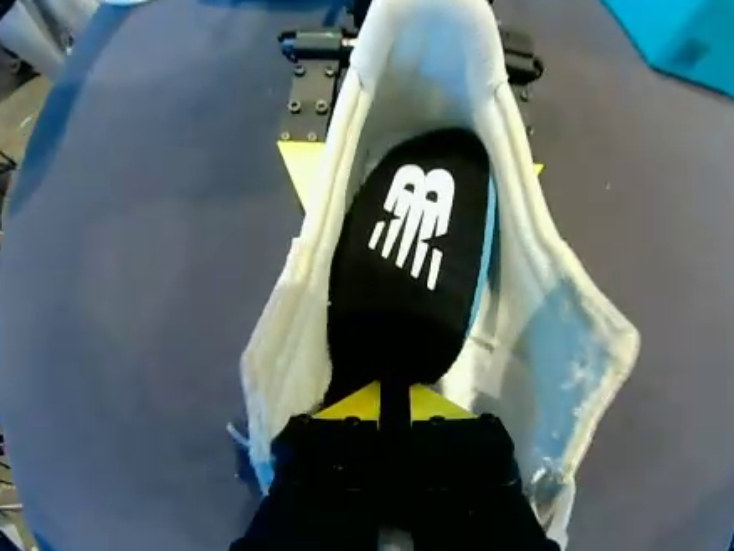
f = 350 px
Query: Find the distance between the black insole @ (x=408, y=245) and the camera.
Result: Roughly 11.0 centimetres.
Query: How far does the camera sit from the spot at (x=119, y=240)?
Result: Roughly 18.7 centimetres.
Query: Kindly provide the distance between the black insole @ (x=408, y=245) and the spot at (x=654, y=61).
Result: Roughly 35.7 centimetres.
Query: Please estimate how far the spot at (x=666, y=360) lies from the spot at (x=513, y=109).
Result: Roughly 20.0 centimetres.
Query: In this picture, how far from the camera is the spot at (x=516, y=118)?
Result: Roughly 9.9 centimetres.
